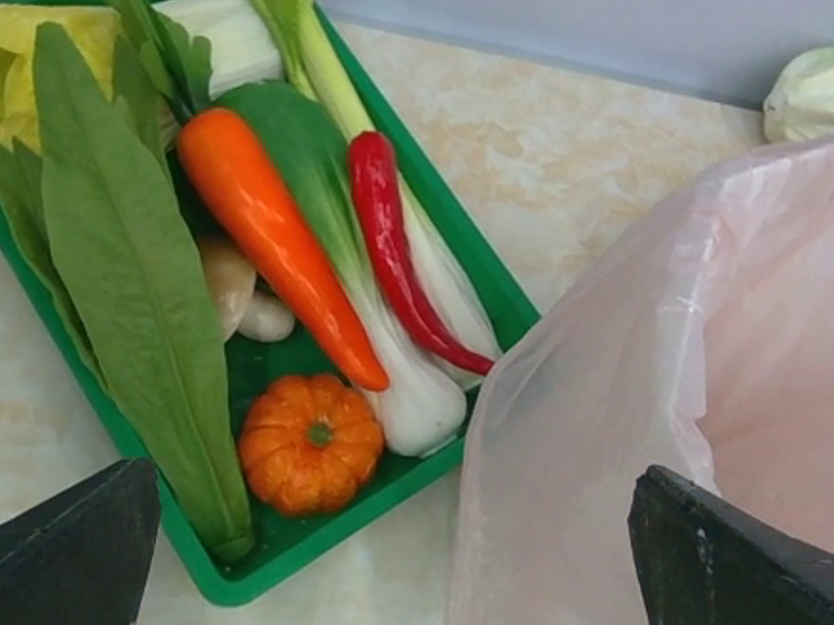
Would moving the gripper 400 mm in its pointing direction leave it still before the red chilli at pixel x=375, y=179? No.
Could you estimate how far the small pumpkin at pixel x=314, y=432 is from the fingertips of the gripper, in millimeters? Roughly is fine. I estimate 290 mm.
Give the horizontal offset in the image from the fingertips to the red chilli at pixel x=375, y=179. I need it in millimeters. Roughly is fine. Best guess: 7 mm left.
